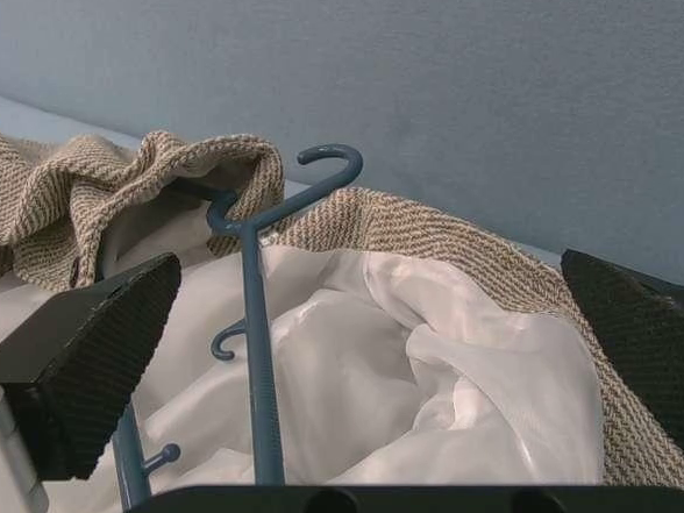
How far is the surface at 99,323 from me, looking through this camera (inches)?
About 3.0in
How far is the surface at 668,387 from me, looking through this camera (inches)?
About 3.2in
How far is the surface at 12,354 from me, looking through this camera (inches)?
About 2.6in
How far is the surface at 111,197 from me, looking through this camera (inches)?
About 9.0in
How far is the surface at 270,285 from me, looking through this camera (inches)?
About 8.5in
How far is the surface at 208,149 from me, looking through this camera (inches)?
About 9.5in
